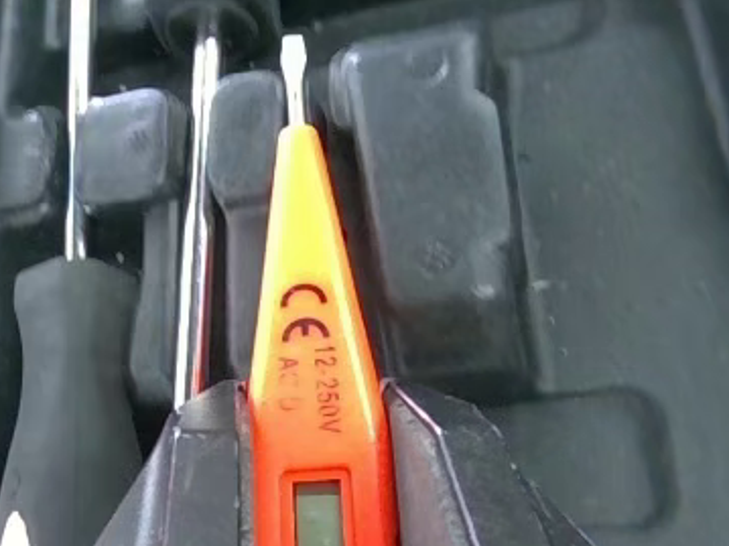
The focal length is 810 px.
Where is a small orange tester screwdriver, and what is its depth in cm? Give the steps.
Pixel: (311, 510)
Edges: (253, 434), (387, 432)
Span in pixels = √((387 - 253)² + (434 - 432)²) = 134 px
True span ≈ 1.5 cm
Distance from the camera = focal length · true span / span in pixels = 810 · 1.5 / 134 = 9.1 cm
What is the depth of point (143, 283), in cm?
12.3
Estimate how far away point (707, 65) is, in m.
0.115
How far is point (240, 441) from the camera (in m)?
0.086
